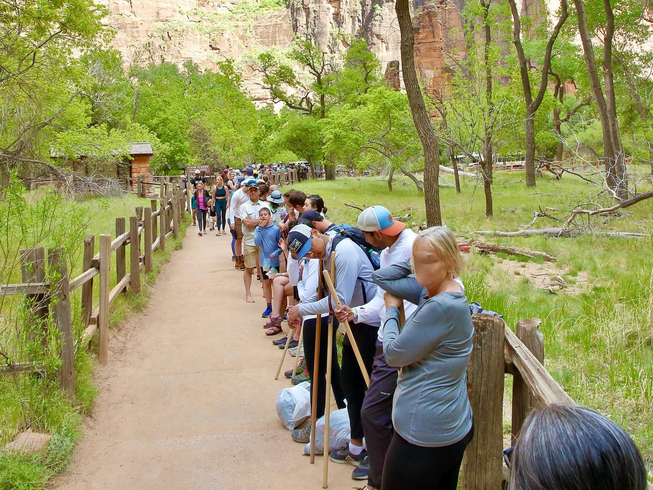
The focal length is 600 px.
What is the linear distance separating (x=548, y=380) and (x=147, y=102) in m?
57.9

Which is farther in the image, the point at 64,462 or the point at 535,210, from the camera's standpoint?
the point at 535,210

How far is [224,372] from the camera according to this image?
6746 mm

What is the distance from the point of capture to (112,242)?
8.02 metres

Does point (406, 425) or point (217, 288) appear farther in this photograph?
point (217, 288)

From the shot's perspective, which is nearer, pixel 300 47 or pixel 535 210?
pixel 535 210

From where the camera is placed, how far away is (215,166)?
144 ft

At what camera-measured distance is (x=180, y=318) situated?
909 cm

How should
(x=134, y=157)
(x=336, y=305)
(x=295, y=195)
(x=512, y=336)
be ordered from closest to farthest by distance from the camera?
(x=512, y=336) → (x=336, y=305) → (x=295, y=195) → (x=134, y=157)

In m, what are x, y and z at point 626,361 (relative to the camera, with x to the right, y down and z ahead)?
(2.55, 0.99, 5.09)

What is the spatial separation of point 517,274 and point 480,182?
952 inches

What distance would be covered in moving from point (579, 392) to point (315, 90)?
133 ft

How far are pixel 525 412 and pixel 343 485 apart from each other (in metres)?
1.66

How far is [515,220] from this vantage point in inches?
674

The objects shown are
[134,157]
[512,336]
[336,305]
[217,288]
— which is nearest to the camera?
[512,336]

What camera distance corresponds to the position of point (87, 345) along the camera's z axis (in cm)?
661

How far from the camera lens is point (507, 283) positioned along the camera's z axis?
9.28 metres

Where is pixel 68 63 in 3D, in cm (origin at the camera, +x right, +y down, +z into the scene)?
(-689, -485, 1596)

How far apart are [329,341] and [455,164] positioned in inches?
913

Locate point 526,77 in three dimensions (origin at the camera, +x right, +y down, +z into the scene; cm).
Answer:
(837, -701, 2502)

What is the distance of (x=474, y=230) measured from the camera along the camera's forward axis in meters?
15.2

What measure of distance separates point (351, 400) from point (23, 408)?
2624 mm

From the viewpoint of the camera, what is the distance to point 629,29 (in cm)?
2589
